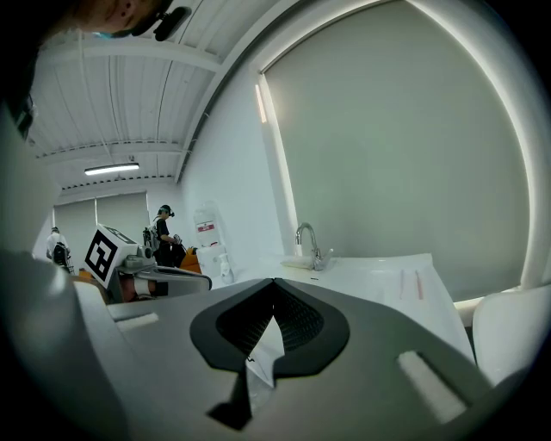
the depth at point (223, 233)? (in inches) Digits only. 57.4
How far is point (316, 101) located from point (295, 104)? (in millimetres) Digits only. 170
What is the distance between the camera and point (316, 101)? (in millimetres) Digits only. 659
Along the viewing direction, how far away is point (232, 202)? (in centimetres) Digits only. 119.5
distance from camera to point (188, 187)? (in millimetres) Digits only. 2522
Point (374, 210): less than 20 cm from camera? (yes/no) No.
